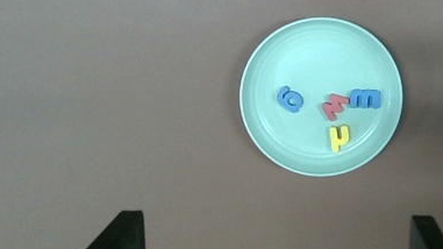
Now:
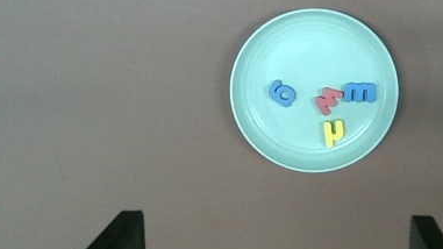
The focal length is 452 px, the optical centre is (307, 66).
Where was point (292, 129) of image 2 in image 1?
[299, 134]
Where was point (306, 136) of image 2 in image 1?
[312, 141]
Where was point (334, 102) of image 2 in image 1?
[340, 108]
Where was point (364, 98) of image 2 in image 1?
[369, 104]
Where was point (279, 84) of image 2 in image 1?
[287, 90]
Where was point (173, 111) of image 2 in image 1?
[183, 115]
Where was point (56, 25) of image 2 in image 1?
[70, 30]
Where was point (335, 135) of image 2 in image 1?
[341, 140]
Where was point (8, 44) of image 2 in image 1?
[23, 49]
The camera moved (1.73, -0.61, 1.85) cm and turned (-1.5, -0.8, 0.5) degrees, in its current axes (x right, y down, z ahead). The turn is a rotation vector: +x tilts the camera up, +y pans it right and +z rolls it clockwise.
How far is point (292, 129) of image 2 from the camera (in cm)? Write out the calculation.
In image 1: (299, 134)
Lens distortion: small
Without the rotation = (299, 134) rotated by (1.5, 0.8, -0.5) degrees = (306, 122)
Disparity in x = 306 - 292 = 14 px
Pixels from centre = 306 - 307 = -1 px
Depth = (focal length * move right - pixels from centre * move ahead) / disparity = (452 * 1.73 - (-1) * 1.85) / 14 = (781.96 - (-1.85)) / 14 = 783.81 / 14 = 56.0 cm
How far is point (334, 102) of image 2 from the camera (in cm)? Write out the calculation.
In image 1: (340, 108)
Lens distortion: small
Without the rotation = (340, 108) rotated by (1.5, 0.8, -0.5) degrees = (347, 96)
Disparity in x = 347 - 334 = 13 px
Pixels from centre = 347 - 307 = 40 px
Depth = (focal length * move right - pixels from centre * move ahead) / disparity = (452 * 1.73 - 40 * 1.85) / 13 = (781.96 - 74) / 13 = 707.96 / 13 = 54.5 cm
